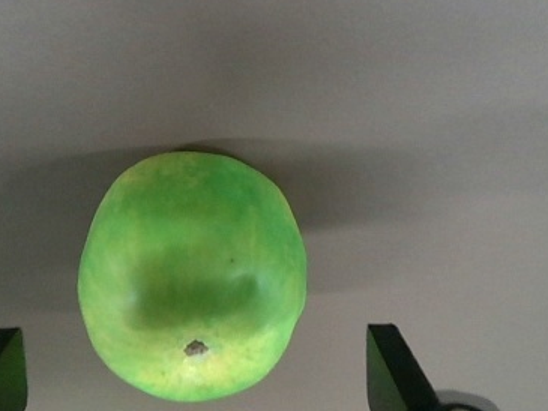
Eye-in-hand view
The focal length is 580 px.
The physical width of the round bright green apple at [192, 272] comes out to 7.7 cm.
